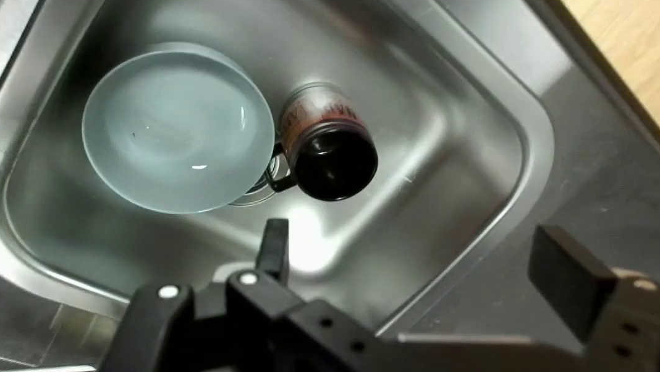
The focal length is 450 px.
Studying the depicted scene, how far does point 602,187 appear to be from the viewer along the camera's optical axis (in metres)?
0.503

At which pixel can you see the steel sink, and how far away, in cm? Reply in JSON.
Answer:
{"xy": [468, 151], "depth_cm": 53.6}

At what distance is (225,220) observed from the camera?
1.883ft

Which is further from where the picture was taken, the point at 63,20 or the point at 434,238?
the point at 434,238

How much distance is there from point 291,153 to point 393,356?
1.274 ft

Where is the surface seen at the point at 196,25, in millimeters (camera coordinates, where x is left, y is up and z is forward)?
(133, 160, 450)

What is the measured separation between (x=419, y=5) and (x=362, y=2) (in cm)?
13.8

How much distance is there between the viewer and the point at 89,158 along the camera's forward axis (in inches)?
17.36

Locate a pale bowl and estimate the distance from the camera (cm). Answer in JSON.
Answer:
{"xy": [176, 133], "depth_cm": 50.1}

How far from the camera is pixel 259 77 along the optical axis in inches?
19.45

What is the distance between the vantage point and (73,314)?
54.0cm

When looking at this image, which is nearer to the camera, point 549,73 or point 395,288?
point 549,73

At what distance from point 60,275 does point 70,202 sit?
8.9 centimetres

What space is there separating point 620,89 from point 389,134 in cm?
24.0

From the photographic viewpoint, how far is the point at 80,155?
1.551 ft

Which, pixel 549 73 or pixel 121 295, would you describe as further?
pixel 121 295

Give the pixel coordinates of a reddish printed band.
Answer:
[314,121]

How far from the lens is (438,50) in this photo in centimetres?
37.6

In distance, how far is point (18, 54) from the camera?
30.4cm

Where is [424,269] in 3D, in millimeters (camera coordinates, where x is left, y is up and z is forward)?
(-115, -102, 556)
